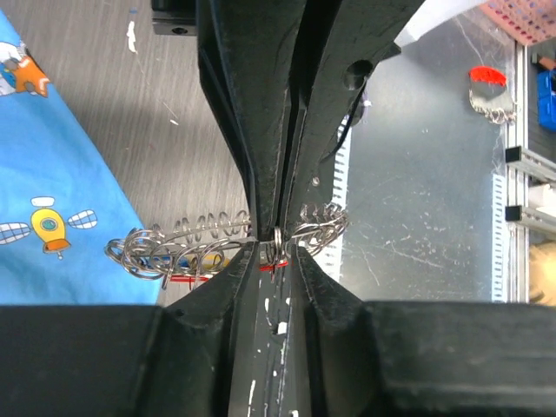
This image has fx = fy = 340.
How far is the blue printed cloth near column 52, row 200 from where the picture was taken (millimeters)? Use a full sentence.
From the viewpoint of this photo, the blue printed cloth near column 52, row 200 is 278mm away.
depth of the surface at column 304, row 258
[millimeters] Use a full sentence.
Measured from the camera, the surface at column 304, row 258 is 132mm away.
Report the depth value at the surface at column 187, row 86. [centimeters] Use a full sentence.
Relative to the camera, the surface at column 187, row 86 sits at a depth of 35.5cm.
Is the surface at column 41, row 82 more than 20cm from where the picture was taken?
yep
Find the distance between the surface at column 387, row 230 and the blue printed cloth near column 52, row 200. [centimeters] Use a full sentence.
Measured in 3D, the distance from the surface at column 387, row 230 to the blue printed cloth near column 52, row 200 is 39.3cm.
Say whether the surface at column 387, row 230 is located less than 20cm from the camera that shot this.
nope
